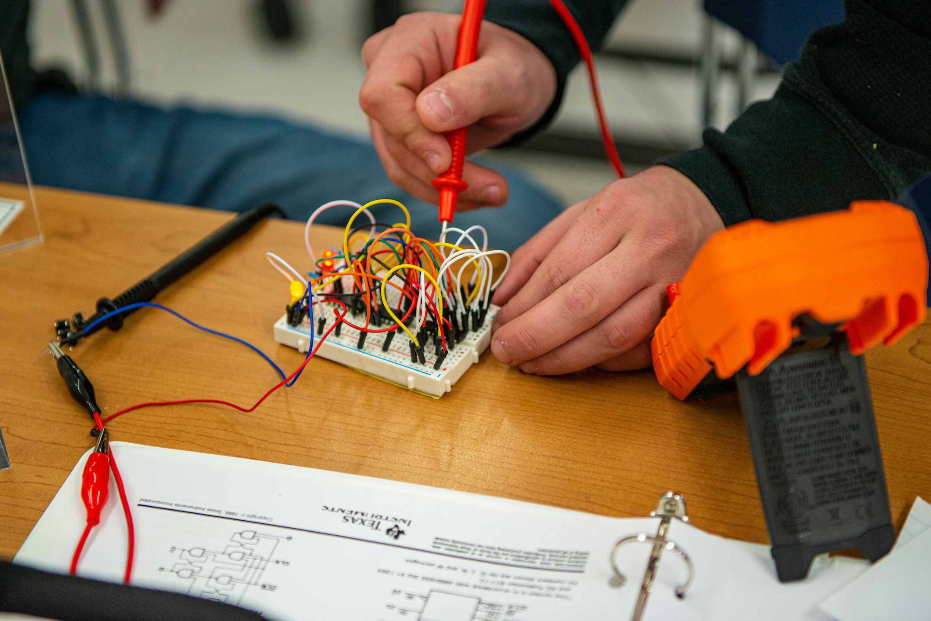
Can u tell how long the binder ring is
Give it in inches.
Answer:
Approximately 1.2 inches.
how wide would u say the black multimeter back case is
Give it in inches.
Answer:
Approximately 1.9 inches.
How wide is the orange multimeter at (x=801, y=364) from the gripper's point of view, in inches?
Answer:
Approximately 4.1 inches.
Depth of the binder ring from the viewer, in inches?
Answer:
Approximately 15.2 inches.
Could you estimate how far the blue wire on table at (x=196, y=326) is from the camera, in inches?
Answer:
Approximately 20.3 inches.
For the red wire on table at (x=133, y=408) and the red test lead at (x=469, y=55), which is farther from the camera?
Answer:
The red test lead.
